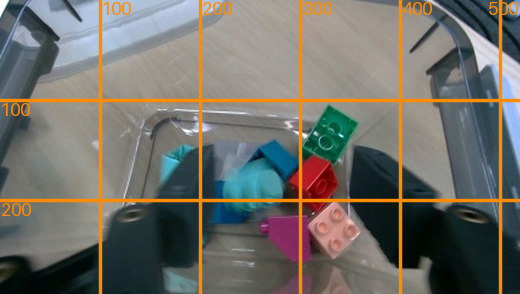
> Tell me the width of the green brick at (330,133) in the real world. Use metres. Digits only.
0.032
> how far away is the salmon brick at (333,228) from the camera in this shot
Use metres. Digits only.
0.203
